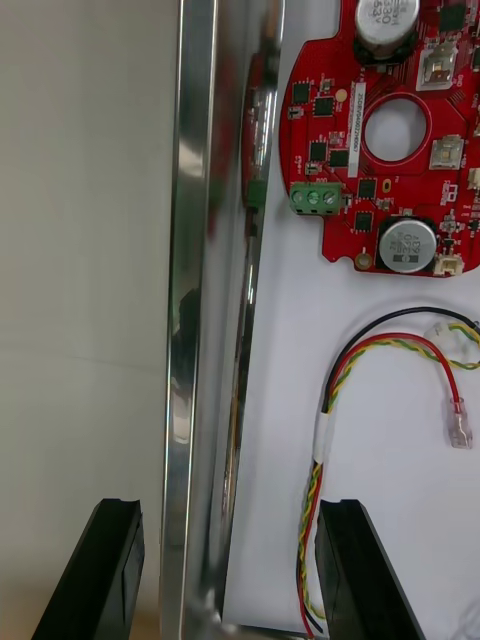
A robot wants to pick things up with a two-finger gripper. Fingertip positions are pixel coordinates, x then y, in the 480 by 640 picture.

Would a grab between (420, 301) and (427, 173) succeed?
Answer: Yes

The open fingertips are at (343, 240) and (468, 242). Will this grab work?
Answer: Yes

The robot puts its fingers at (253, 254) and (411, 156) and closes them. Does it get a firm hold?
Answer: No

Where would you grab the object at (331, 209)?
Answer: [[309, 247], [323, 147]]

